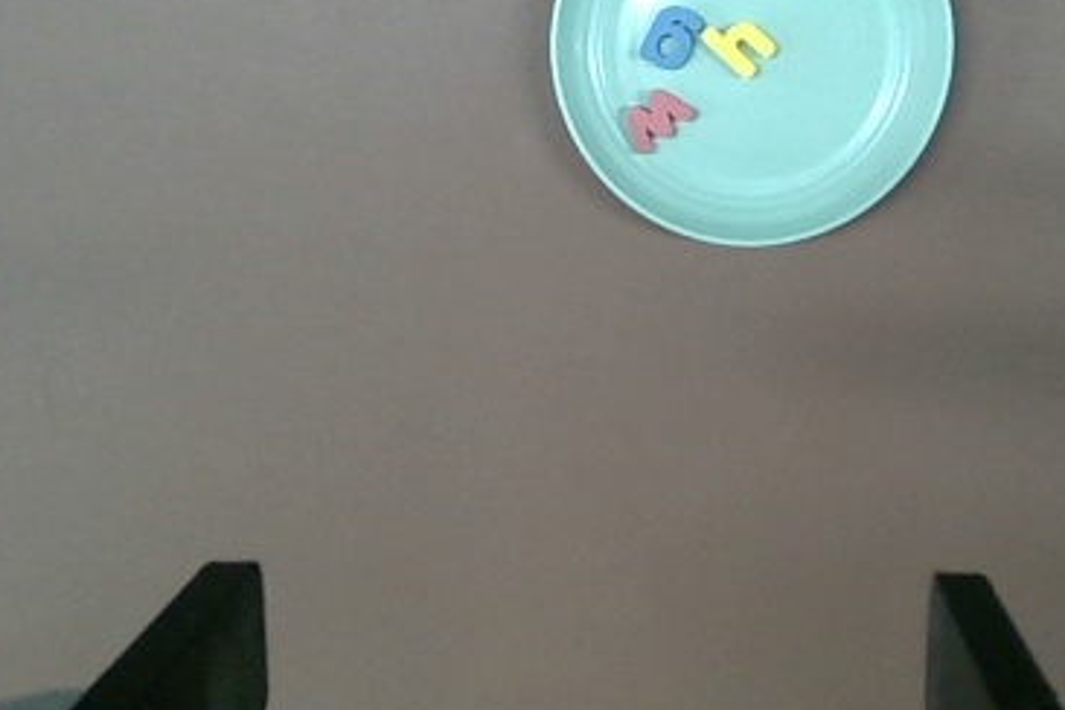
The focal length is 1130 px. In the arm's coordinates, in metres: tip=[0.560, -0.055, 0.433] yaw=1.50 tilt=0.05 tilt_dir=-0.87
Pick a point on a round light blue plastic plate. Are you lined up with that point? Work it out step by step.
Round light blue plastic plate: at (792, 146)
Going straight down, the gripper lands at: (677, 224)
Offset right in the image: about 0.060 m
Offset up in the image: about 0.037 m
Image right, in the arm's axes = (cos(yaw), sin(yaw)) = (cos(1.50), sin(1.50)) = (0.071, 0.997)
Image up, in the arm's axes = (-sin(yaw), cos(yaw)) = (-0.997, 0.071)
Move = offset right * image right + offset up * image up = 0.060 * (0.071, 0.997) + 0.037 * (-0.997, 0.071) = (-0.033, 0.062) m
Target = tip + move = (0.560, -0.055) + (-0.033, 0.062) = (0.527, 0.007) m
Distance to move = sqrt((-0.033)^2 + 0.062^2) = 0.070 m
Lined up (within 0.02 m)? 0.070 >= 0.02, so no
